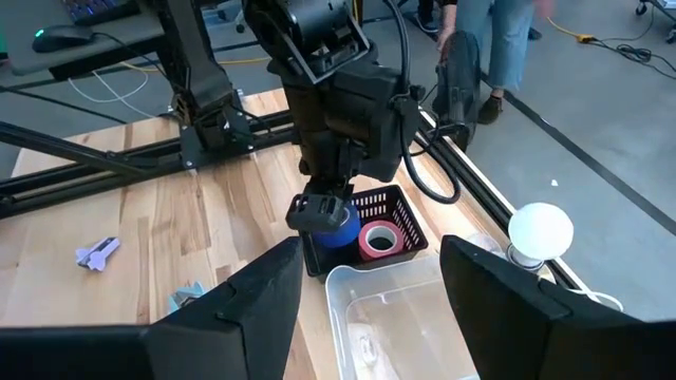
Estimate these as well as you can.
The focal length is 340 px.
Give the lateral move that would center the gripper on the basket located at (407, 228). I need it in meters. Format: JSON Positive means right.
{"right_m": 0.073}
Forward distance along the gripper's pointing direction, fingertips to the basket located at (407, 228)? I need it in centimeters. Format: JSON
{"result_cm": 32.8}
